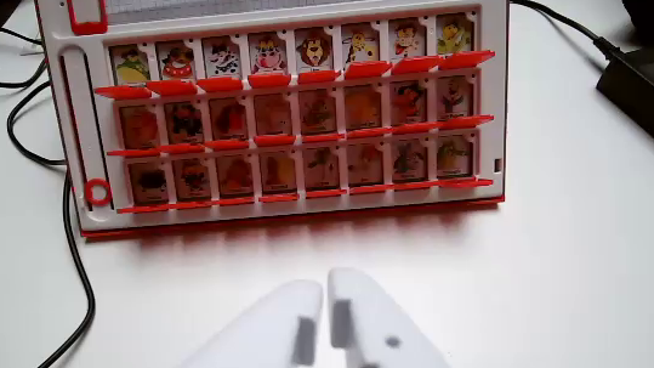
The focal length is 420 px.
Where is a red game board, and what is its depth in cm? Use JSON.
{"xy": [284, 213], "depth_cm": 30.4}
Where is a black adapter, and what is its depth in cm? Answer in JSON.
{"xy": [632, 67], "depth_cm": 33.7}
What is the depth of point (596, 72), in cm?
38.4
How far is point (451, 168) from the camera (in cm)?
30.1
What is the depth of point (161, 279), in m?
0.289
